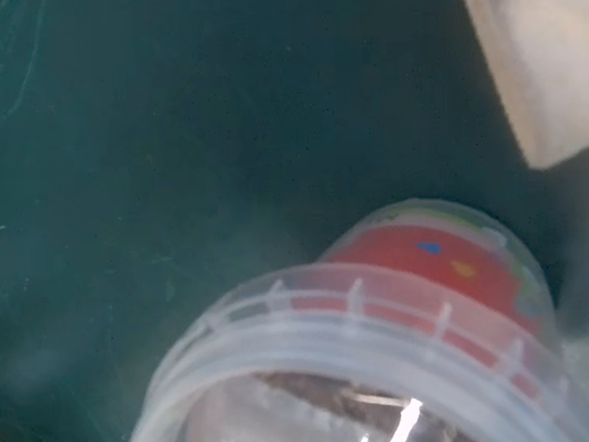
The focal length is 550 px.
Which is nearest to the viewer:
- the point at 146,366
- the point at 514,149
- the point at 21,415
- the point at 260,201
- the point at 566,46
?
the point at 566,46

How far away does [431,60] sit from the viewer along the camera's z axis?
11.1cm

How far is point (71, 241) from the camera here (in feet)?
0.52

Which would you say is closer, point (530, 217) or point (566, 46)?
point (566, 46)

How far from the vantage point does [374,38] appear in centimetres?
11.4

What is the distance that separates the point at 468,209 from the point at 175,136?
71mm

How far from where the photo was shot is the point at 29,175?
154mm

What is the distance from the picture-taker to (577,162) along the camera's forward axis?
0.352ft

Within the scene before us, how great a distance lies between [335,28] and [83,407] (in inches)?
5.33

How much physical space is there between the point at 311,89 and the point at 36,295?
10.4 centimetres

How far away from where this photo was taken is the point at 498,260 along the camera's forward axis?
0.10m

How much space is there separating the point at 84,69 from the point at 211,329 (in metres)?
0.09

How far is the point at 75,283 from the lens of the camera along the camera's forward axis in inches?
6.36

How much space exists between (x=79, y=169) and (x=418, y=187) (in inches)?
3.47

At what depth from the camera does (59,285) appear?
0.16m

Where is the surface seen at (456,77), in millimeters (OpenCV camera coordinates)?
(33, -27, 110)

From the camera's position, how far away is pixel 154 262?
0.492ft

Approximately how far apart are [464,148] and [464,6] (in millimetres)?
26

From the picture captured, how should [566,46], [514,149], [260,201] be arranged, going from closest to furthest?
1. [566,46]
2. [514,149]
3. [260,201]

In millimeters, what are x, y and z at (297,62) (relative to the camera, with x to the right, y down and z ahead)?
(1, -31, 121)

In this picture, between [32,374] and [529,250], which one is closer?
[529,250]

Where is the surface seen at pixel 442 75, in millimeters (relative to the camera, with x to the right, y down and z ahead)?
(31, -27, 111)

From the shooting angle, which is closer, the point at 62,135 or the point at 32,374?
the point at 62,135
